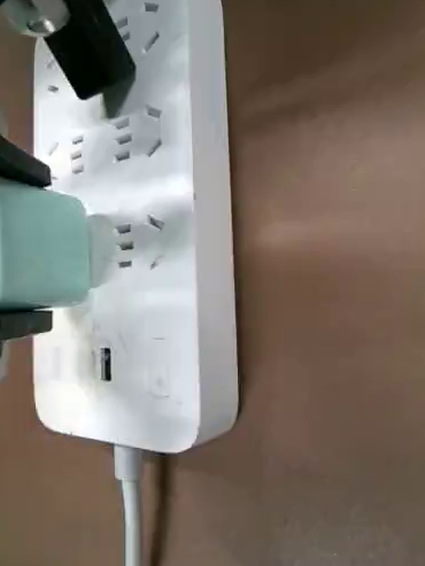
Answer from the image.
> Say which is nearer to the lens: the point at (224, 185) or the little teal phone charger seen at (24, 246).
The little teal phone charger seen at (24, 246).
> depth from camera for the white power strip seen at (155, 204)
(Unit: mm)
156 millimeters.
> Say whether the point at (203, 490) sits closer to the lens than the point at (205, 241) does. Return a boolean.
False
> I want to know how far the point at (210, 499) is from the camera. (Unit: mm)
175 millimeters.
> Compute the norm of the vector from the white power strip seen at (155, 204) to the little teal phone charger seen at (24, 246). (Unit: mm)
48 millimeters.
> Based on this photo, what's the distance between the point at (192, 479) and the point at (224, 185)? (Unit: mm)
117 millimeters.
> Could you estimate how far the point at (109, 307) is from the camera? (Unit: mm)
166 millimeters.
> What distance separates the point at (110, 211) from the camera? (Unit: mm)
167 millimeters.
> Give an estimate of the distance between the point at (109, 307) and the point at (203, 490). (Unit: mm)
82 millimeters.
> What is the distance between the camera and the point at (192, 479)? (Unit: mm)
179 millimeters.
